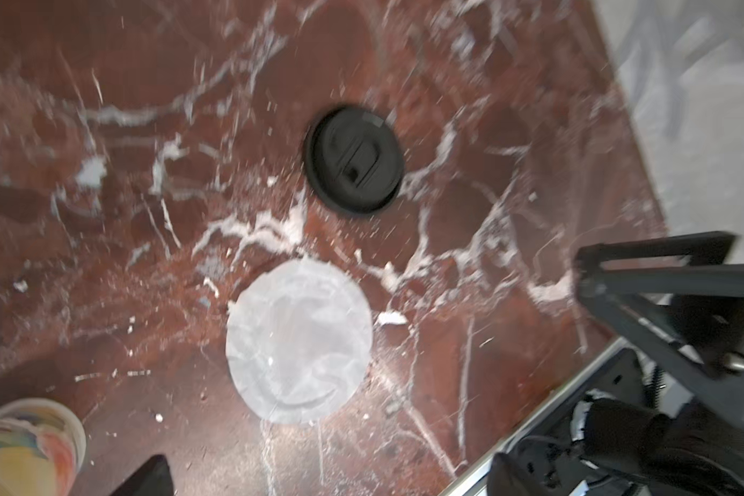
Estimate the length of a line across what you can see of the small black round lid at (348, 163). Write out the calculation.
Physical size ≈ 8.0 cm
Edge pixels: (311, 184), (395, 138)
Apparent size = √((395 − 311)² + (184 − 138)²) = 96 px
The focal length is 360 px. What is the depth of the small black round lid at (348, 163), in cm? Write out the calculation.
Depth = focal length × physical size ÷ apparent size = 360 × 8.0 ÷ 96 = 30.0 cm
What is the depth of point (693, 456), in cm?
26.0
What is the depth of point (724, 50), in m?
0.411
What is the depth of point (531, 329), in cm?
36.6
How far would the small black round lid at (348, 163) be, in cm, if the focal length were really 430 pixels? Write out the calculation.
Depth = focal length × physical size ÷ apparent size = 430 × 8.0 ÷ 96 = 35.8 cm
